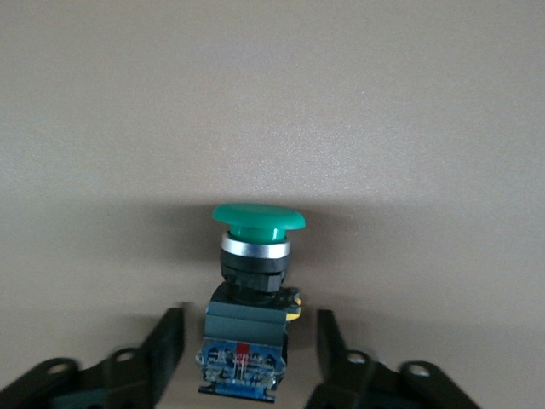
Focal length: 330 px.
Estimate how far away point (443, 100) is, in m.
0.152
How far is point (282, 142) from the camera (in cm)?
15.7
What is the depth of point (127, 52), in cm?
16.1
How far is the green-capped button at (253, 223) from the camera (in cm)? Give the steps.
Physical size: about 3.7 cm
Opposite edges: (216, 220), (303, 227)
Size in pixels = sqrt((303 - 216)^2 + (227 - 220)^2) = 87 px
Distance from the camera = focal length * physical size / size in pixels = 330 * 3.7 / 87 = 14.0 cm
